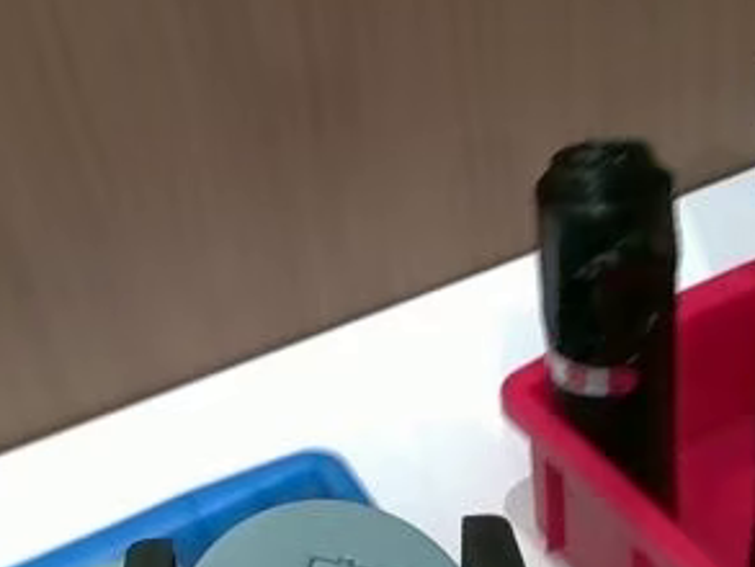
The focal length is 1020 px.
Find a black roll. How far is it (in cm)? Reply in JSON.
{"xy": [604, 192], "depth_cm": 29.4}
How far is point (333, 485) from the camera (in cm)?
33.2
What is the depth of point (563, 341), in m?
0.320
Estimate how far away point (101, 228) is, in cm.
45.6
